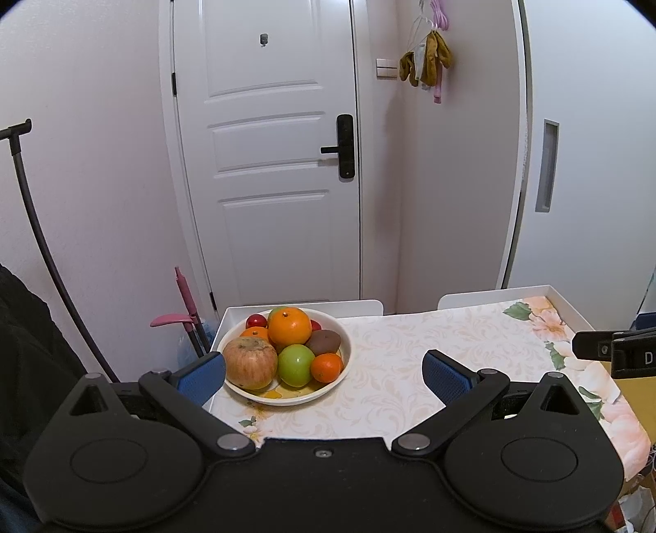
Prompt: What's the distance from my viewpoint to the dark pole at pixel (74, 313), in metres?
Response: 0.395 metres

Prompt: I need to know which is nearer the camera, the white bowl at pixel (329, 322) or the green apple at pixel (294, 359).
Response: the green apple

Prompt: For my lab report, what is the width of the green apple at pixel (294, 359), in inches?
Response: 1.6 inches

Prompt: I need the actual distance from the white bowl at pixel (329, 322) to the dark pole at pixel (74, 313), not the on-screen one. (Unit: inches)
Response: 17.6 inches

